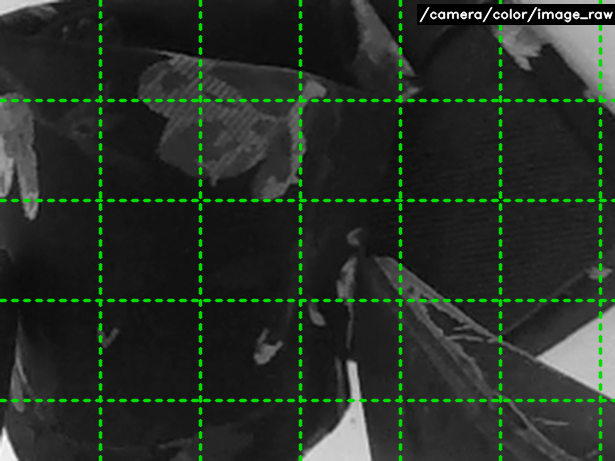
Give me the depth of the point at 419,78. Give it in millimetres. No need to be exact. 192 mm
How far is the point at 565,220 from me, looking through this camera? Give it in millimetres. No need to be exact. 183 mm
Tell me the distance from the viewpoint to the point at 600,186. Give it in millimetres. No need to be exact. 178 mm
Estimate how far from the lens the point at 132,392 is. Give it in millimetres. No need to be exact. 145 mm
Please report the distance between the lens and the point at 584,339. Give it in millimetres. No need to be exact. 193 mm
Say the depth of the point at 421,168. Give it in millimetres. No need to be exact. 194 mm
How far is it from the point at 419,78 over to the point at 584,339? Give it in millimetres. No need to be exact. 59 mm
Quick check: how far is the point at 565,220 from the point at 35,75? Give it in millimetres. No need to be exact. 99 mm
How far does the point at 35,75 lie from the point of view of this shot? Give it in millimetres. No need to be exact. 137 mm
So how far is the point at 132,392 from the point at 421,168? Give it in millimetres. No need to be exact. 78 mm
